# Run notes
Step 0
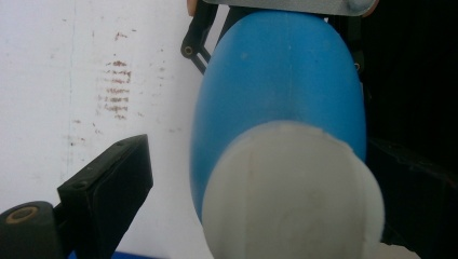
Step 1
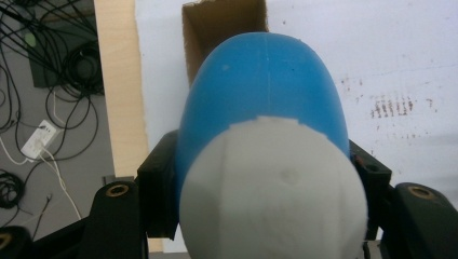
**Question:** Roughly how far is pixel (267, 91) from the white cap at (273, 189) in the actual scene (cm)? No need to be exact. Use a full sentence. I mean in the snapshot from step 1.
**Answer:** The actual distance between pixel (267, 91) and the white cap at (273, 189) is close to 3 cm.

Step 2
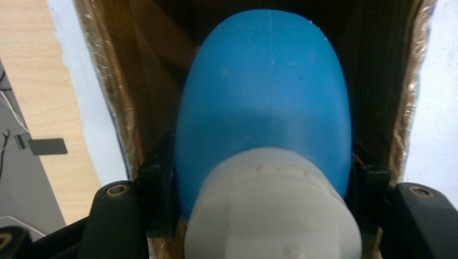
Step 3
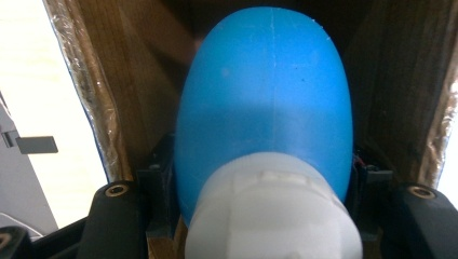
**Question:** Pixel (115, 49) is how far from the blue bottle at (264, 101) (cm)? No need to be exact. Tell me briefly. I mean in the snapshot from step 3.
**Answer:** Straight-line distance, the blue bottle at (264, 101) to pixel (115, 49): 4 cm.

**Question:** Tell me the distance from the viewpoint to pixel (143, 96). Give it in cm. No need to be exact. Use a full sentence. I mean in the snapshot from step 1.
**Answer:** Pixel (143, 96) sits 45 cm from the camera.

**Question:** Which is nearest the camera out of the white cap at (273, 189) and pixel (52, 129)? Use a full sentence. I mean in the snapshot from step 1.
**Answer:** Of the white cap at (273, 189) and pixel (52, 129), the one in front from the camera's view is the white cap at (273, 189).

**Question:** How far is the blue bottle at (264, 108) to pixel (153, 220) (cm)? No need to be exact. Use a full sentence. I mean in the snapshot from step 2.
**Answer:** A string stretched from the blue bottle at (264, 108) to pixel (153, 220) would measure 5 cm.

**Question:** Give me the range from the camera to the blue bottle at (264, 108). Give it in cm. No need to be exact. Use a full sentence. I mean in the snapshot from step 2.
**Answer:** The estimated depth of the blue bottle at (264, 108) from the camera is 7 cm.

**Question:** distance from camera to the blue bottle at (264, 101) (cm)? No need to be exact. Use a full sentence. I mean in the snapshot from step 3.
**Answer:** The blue bottle at (264, 101) lies at roughly 7 cm from the camera.

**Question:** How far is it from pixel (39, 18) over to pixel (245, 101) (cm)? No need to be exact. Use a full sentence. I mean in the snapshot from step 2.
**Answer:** The direct distance between pixel (39, 18) and pixel (245, 101) works out to 27 cm.

